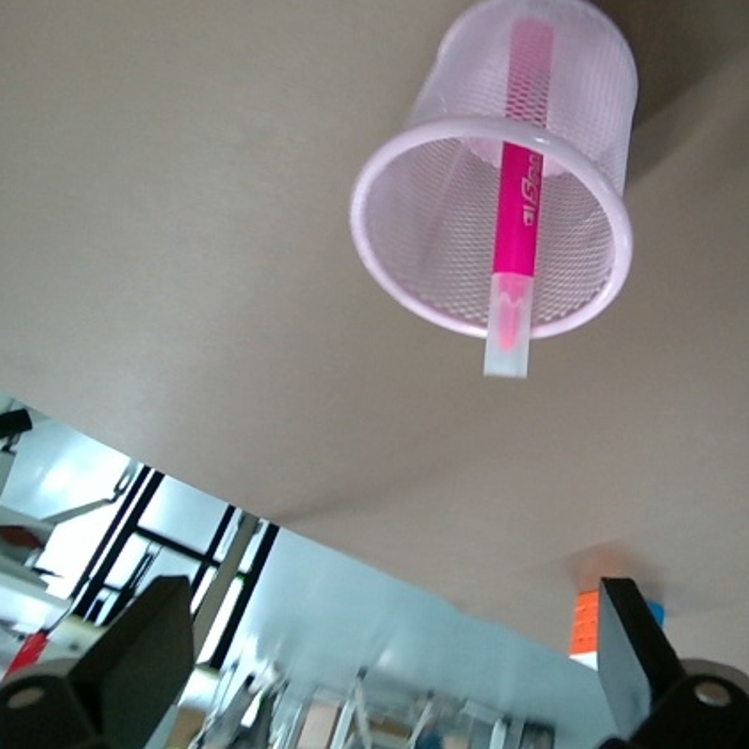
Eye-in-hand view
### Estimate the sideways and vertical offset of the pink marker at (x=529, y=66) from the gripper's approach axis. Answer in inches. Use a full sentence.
The alignment correction needed for the pink marker at (x=529, y=66) in the gripper's own frame is 1.5 inches right and 5.5 inches up.

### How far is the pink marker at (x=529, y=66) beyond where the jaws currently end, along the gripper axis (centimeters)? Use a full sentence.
The approach-axis offset between the TCP and the pink marker at (x=529, y=66) is 6.3 centimeters.

